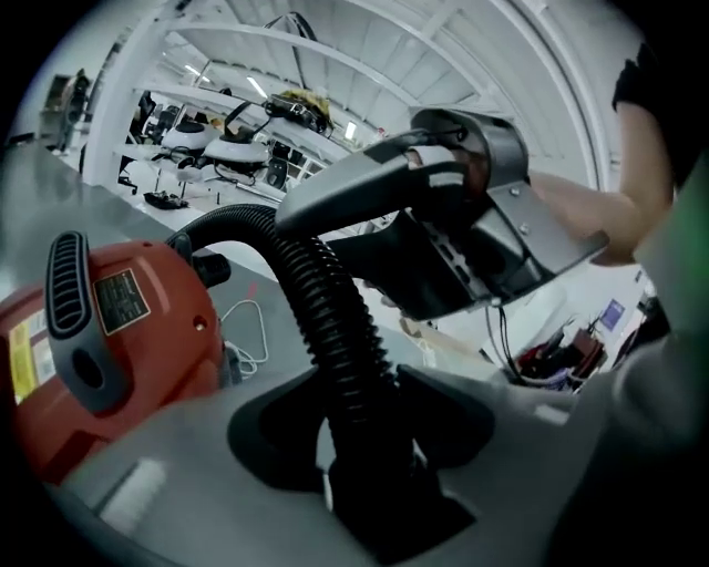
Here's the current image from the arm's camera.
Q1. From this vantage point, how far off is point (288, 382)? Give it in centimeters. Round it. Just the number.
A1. 6

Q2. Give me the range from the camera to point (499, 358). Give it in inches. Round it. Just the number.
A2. 81

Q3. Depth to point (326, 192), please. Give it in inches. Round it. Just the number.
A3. 4

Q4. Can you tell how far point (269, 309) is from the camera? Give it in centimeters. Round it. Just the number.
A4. 67

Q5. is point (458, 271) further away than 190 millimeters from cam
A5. no

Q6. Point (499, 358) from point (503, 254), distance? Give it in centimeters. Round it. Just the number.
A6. 318

